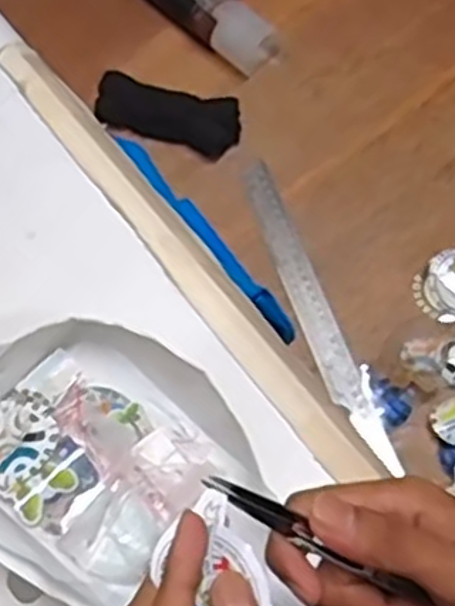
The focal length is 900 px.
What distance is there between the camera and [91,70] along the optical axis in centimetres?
87.8

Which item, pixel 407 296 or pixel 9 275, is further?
pixel 407 296

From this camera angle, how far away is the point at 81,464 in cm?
53.9

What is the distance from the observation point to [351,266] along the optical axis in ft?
2.510

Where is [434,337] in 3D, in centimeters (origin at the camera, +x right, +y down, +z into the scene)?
(17.0, 2.9, 73.8)

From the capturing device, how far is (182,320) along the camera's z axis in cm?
58.4

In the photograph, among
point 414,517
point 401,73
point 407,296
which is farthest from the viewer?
point 401,73

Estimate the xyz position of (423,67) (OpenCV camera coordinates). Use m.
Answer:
(0.179, -0.215, 0.846)

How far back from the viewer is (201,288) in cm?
59.5

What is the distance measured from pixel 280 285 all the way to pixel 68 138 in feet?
0.759

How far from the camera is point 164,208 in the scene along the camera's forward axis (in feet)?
2.041

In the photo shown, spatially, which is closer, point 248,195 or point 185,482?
point 185,482

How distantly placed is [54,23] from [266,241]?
0.313m

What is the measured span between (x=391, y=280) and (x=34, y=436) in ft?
1.154

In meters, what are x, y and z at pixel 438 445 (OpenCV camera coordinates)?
(0.170, 0.115, 0.715)

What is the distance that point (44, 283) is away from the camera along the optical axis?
23.46 inches

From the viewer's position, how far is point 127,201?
0.613 meters

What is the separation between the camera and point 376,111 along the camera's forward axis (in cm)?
81.5

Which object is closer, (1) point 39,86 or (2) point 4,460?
(2) point 4,460

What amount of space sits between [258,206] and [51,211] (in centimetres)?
23.6

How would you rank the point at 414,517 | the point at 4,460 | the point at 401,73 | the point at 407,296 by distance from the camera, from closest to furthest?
the point at 414,517 < the point at 4,460 < the point at 407,296 < the point at 401,73

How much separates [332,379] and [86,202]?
0.842 feet

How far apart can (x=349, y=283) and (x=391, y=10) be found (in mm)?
282
